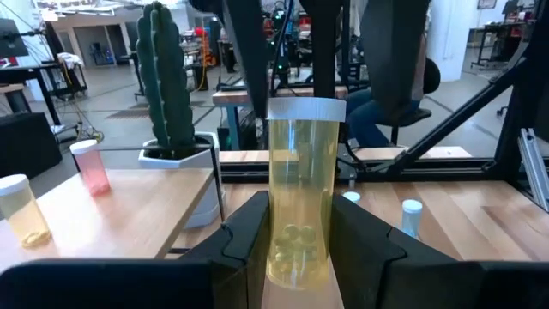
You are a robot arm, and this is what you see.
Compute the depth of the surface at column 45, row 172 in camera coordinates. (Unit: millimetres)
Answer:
The surface at column 45, row 172 sits about 2747 millimetres away.
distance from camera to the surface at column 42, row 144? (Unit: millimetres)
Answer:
Somewhere near 2746 millimetres.
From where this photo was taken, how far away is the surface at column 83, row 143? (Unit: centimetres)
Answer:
Maybe 31.1 centimetres.
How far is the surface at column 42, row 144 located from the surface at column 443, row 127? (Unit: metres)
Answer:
~3.462 metres
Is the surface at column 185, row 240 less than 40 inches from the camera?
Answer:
yes
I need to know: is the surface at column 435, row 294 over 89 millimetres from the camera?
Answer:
no
